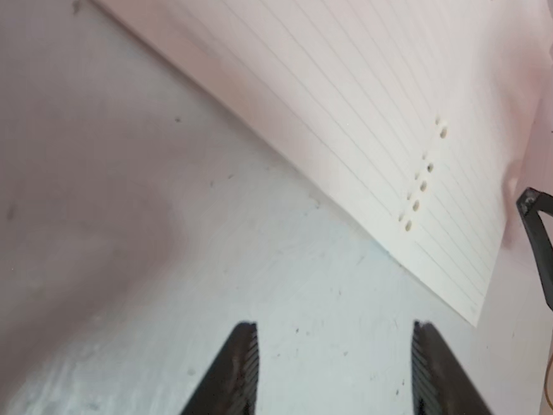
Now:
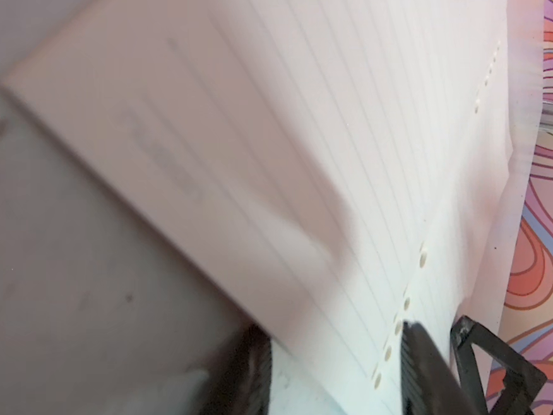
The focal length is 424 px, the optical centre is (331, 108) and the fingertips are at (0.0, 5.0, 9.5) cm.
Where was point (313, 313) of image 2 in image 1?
[320, 147]
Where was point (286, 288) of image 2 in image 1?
[296, 127]
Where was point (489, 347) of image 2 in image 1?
out of view
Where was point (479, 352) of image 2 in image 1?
[547, 219]
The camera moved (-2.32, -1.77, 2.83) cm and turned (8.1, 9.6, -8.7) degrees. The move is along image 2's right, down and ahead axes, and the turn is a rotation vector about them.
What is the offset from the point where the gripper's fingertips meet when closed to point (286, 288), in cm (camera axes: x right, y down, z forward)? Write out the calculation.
Match in image 1: (296, 127)
Lens distortion: small, but non-square pixels can throw off triangulation
Depth ~ 9.7 cm
Right of the camera ~ -1.0 cm
Down from the camera ~ 3.9 cm
Offset = (right, down, depth) - fingertips = (-1.0, 3.9, 9.7) - (0.0, 5.0, 9.5) = (-1.0, -1.1, 0.2) cm
Would closing now pinch that exact spot? maybe
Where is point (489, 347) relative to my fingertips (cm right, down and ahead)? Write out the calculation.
Match in image 1: out of view, so can't triangulate
Depth ~ 26.8 cm
Right of the camera ~ 10.0 cm
Down from the camera ~ 14.2 cm
Offset = (right, down, depth) - fingertips = (10.0, 14.2, 26.8) - (0.0, 5.0, 9.5) = (10.0, 9.2, 17.3) cm
Would closing now pinch that exact spot? no
